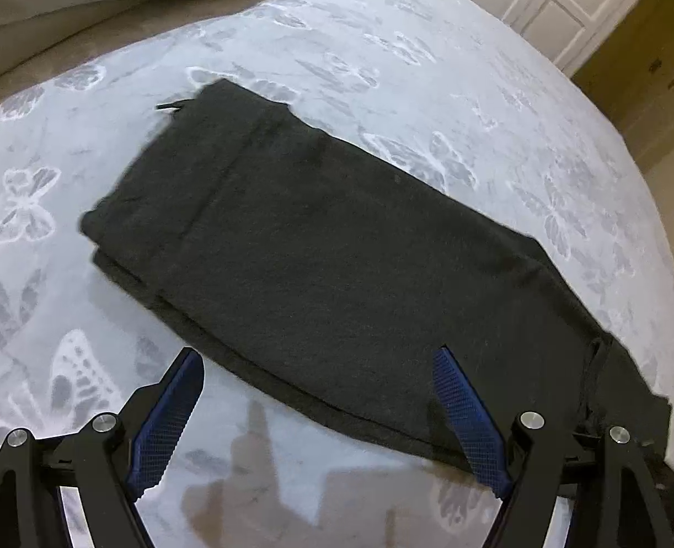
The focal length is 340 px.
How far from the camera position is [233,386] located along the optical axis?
163 mm

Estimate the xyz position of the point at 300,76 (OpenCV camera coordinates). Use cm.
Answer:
(-3.5, -19.9, 30.2)

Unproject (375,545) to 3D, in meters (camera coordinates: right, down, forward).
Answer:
(0.024, 0.154, 0.148)

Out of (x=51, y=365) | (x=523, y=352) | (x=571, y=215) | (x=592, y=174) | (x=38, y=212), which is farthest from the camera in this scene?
(x=592, y=174)

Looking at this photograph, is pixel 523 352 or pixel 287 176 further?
pixel 523 352

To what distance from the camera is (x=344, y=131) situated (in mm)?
282

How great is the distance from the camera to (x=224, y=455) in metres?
0.15

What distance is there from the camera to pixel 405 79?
14.89 inches

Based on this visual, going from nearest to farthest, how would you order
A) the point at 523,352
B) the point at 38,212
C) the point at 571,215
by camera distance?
the point at 38,212
the point at 523,352
the point at 571,215

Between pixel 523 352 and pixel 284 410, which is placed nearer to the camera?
pixel 284 410

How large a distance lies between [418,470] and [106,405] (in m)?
0.18

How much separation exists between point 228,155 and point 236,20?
0.29 m

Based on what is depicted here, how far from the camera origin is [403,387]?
0.19 meters

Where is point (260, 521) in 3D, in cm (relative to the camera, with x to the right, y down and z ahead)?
(-3.7, 12.6, 13.6)

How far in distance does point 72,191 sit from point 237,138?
0.12m

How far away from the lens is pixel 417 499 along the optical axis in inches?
6.61

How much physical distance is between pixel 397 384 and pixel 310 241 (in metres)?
0.10

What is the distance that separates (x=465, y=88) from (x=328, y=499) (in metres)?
0.54

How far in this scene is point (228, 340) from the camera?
6.18 inches

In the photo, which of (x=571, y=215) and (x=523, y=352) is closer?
(x=523, y=352)

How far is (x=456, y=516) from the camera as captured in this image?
0.558 ft

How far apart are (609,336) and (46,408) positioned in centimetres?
50.7

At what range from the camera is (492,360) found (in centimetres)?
22.6
